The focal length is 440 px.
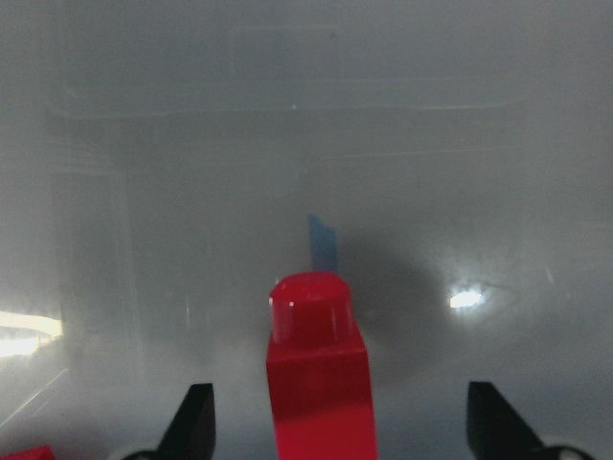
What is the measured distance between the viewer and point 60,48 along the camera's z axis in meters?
0.153

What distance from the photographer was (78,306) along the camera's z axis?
16.6 cm

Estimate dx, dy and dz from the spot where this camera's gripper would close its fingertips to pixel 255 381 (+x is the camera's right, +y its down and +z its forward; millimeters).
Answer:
(-33, 1, 12)

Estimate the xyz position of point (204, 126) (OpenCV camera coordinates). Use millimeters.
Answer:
(-38, -37, 158)

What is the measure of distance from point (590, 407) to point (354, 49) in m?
0.168

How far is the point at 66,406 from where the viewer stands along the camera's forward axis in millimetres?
171

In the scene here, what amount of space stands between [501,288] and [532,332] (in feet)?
0.072

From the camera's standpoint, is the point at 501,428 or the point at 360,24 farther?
the point at 360,24

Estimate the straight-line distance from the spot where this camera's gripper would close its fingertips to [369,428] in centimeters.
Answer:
3.1

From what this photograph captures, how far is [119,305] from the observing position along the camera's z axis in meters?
0.166

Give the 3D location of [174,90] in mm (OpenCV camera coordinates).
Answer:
(-48, -49, 156)

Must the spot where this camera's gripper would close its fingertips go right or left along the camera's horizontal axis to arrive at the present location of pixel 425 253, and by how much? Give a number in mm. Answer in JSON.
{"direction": "right", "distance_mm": 32}

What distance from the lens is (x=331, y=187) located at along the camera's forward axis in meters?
0.162

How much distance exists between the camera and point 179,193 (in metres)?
0.161

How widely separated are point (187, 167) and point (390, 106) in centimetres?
7.6

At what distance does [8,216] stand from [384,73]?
145mm

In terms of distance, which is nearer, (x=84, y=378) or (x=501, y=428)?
(x=501, y=428)

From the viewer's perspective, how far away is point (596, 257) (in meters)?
0.169

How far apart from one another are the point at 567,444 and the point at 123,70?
224mm

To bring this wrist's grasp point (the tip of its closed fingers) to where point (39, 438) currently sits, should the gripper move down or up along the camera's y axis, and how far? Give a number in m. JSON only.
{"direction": "down", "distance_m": 0.023}

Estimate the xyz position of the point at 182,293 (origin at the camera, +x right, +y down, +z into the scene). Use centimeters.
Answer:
(-4.8, 2.4, 16.6)

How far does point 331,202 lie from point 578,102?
0.097 metres

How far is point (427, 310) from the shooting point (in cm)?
17.0

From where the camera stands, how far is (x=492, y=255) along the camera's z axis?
0.168 metres
